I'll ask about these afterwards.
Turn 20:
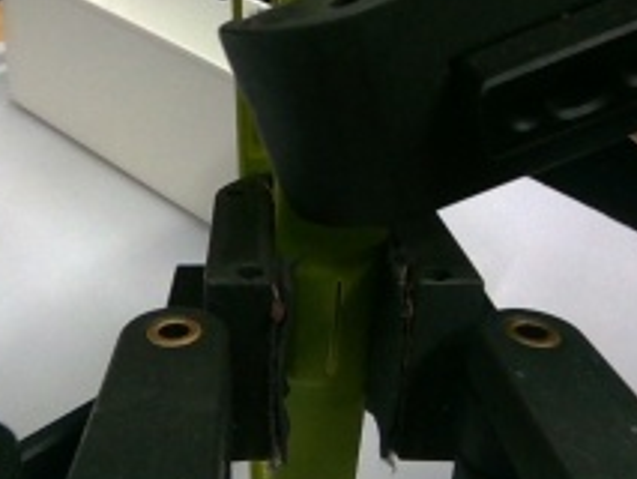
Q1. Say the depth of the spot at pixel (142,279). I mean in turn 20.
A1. Its depth is about 0.309m.

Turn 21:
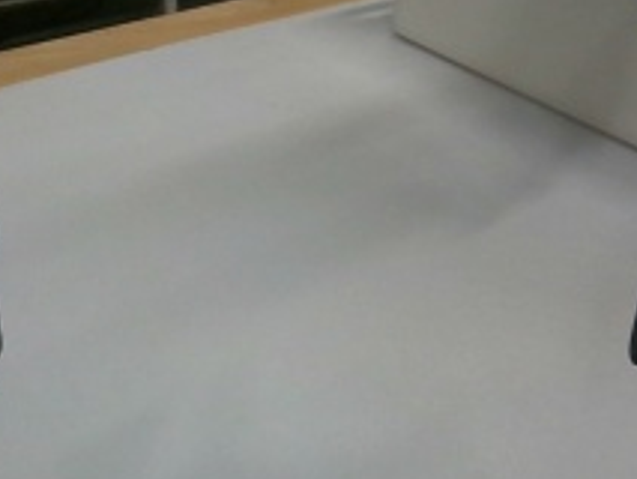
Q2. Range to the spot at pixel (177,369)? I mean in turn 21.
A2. It's about 0.241m away.

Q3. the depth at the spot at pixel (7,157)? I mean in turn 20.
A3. I'd estimate 0.349m.

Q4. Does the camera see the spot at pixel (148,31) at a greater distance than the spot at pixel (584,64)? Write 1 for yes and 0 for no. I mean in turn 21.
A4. 1

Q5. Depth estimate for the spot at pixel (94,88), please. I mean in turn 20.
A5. Around 0.341m.

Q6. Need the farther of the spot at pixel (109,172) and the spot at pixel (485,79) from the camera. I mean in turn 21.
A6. I think the spot at pixel (485,79).

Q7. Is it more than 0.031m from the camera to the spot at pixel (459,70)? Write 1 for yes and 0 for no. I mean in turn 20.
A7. 1

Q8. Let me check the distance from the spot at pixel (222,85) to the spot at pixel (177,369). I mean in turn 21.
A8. I get 0.231m.

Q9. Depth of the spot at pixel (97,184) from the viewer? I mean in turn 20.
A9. The depth is 0.352m.

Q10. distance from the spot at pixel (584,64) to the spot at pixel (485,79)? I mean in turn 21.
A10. Approximately 0.072m.

